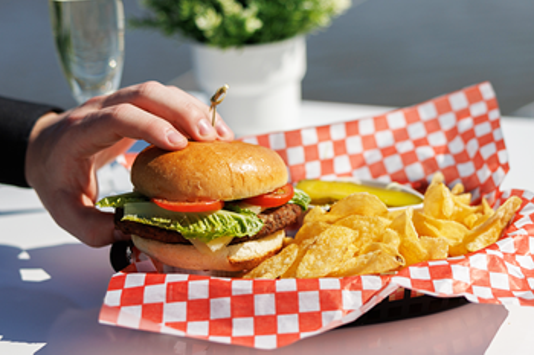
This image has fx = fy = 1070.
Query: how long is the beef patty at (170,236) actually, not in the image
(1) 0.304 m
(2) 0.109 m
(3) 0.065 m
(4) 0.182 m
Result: 2
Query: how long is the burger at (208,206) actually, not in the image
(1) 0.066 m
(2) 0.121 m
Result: 2
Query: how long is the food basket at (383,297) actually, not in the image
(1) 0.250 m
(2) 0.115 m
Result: 1
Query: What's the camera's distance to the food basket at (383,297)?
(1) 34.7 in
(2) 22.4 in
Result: 2
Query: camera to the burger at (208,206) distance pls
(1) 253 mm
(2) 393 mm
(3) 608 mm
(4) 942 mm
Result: 3
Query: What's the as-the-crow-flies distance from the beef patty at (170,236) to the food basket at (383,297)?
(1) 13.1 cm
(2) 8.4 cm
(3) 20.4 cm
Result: 1
